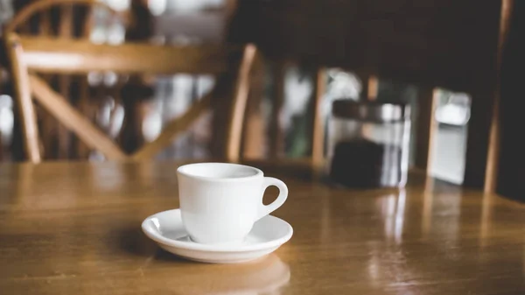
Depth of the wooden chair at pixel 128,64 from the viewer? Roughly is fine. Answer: Its depth is about 1.5 meters.
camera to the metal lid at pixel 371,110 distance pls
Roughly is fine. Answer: The camera is 1.2 meters from the metal lid at pixel 371,110.
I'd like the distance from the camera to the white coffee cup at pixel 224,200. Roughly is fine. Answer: About 0.9 meters.
